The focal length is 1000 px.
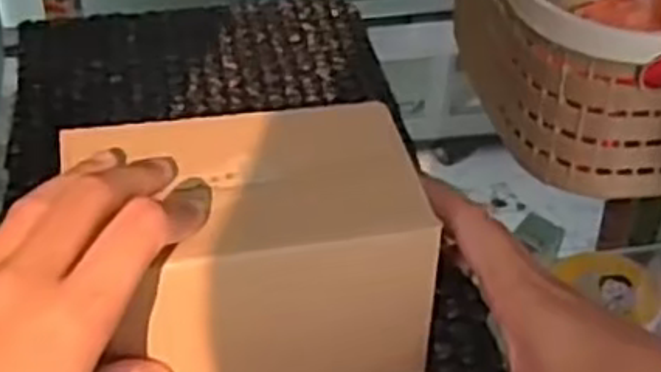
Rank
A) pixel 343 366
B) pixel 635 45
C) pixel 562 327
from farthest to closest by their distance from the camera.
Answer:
pixel 635 45
pixel 343 366
pixel 562 327

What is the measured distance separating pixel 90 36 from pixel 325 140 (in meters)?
0.252

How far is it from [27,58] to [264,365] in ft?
0.926

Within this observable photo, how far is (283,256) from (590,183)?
0.199 metres

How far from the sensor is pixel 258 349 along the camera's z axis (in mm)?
374

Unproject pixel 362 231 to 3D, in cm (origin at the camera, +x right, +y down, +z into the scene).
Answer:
(1.1, 1.6, 35.5)

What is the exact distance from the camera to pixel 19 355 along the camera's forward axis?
0.935 feet

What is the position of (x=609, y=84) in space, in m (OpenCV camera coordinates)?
(0.126, -0.046, 0.445)

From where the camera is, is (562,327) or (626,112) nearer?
(562,327)

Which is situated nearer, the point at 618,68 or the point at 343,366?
the point at 343,366

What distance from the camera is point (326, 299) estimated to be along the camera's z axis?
36.6 cm

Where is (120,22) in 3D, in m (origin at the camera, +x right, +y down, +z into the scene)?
(-0.124, -0.097, 0.601)

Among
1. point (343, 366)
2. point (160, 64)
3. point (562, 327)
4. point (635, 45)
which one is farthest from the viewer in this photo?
point (160, 64)

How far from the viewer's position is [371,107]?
404 mm

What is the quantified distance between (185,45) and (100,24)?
0.185ft

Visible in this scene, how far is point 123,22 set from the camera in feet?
1.971

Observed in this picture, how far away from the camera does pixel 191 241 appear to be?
0.342 metres

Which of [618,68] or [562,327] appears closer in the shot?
[562,327]

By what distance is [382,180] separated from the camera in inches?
14.67

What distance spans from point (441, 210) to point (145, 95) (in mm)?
218

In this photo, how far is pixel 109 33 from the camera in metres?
0.591

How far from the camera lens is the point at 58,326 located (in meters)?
0.292

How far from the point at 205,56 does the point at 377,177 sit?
0.232 meters
